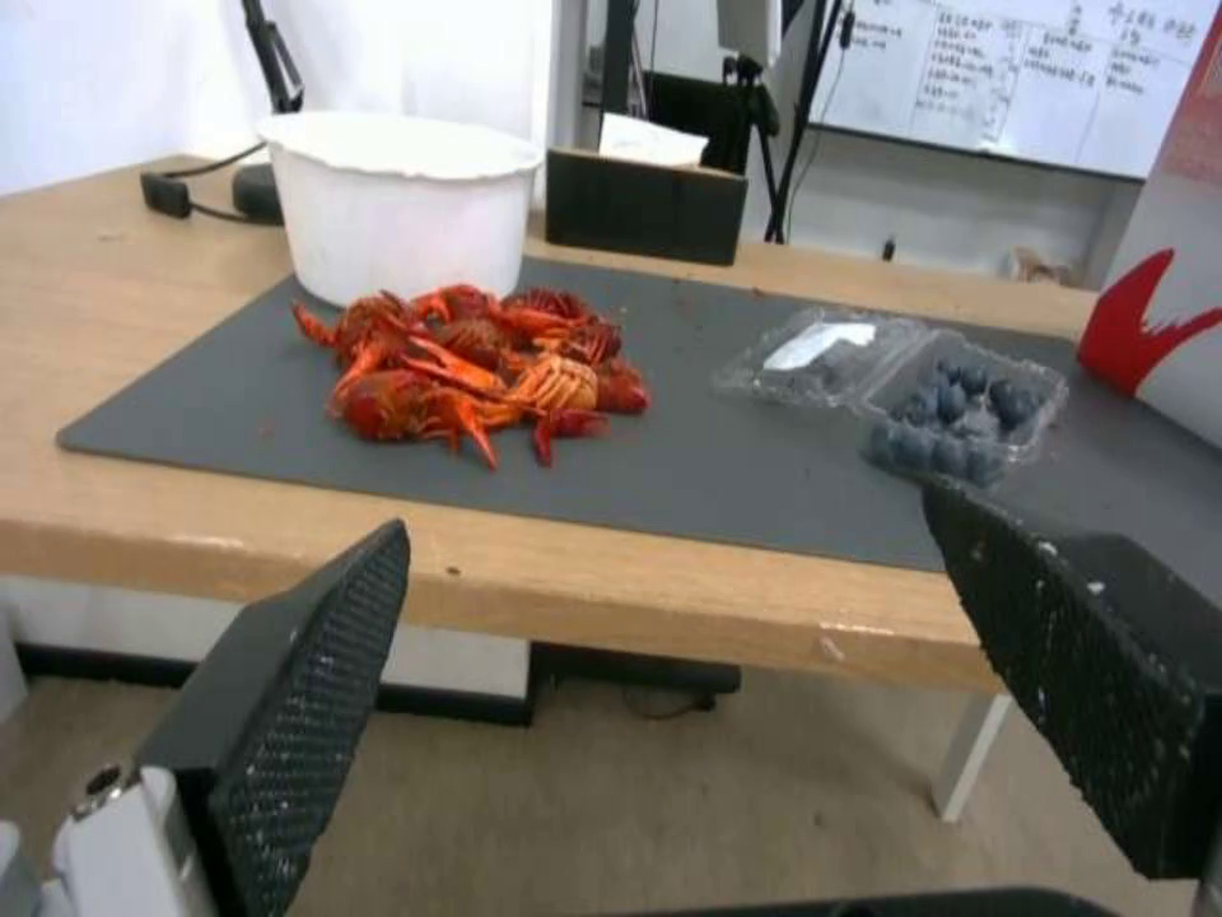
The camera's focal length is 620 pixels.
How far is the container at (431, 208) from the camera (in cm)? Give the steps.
Real size ≈ 18.7 cm
Edge pixels: (281, 208), (527, 208)
Size in the image = 527 - 281 = 246 px
Distance = focal length · real size / size in the image = 620 · 18.7 / 246 = 47.1 cm
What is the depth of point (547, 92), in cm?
80.5
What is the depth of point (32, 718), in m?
1.121
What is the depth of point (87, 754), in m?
1.079
